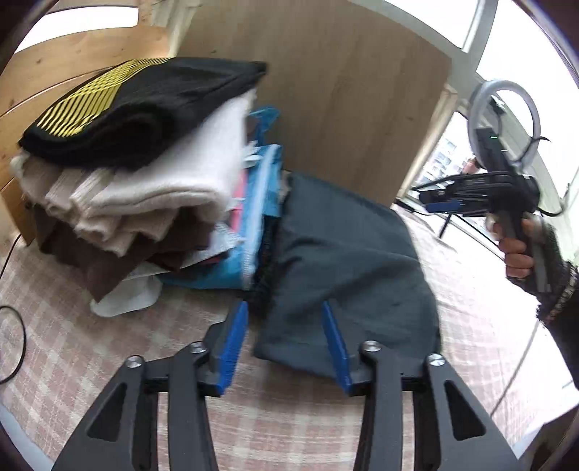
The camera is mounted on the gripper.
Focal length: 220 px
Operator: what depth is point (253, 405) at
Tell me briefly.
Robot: Looks like 0.165 metres.
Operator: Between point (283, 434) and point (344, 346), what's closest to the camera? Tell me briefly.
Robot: Point (344, 346), by the look of it.
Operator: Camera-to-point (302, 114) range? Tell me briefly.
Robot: Somewhere near 0.339 metres.
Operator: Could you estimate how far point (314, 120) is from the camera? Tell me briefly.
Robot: 0.343 metres, roughly.
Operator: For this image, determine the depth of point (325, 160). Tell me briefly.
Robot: Looks like 0.385 metres.
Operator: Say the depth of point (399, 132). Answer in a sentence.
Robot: It's roughly 0.334 metres from the lens.
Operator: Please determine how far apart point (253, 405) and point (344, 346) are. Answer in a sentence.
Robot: I'd say 0.152 metres.
